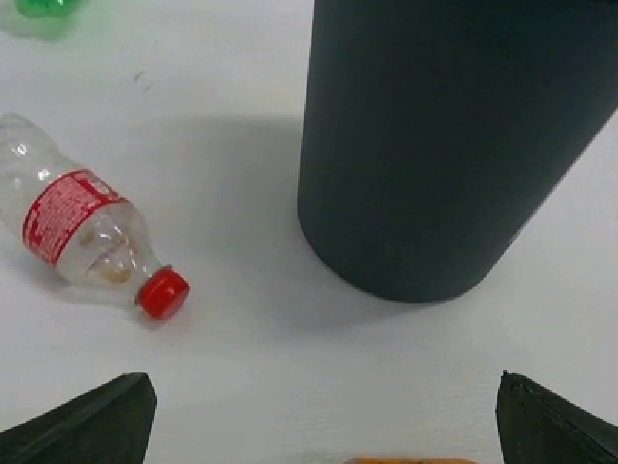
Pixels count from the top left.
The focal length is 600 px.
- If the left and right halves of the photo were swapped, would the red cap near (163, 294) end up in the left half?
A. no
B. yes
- A.
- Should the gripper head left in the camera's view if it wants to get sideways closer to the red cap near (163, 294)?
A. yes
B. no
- A.
